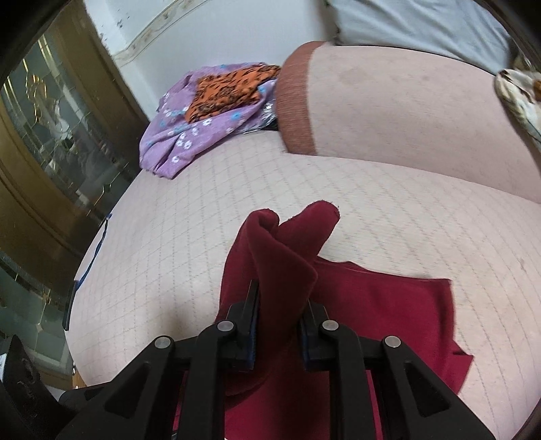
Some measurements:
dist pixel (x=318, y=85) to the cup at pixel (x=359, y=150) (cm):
no cup in view
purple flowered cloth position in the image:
(x=189, y=135)
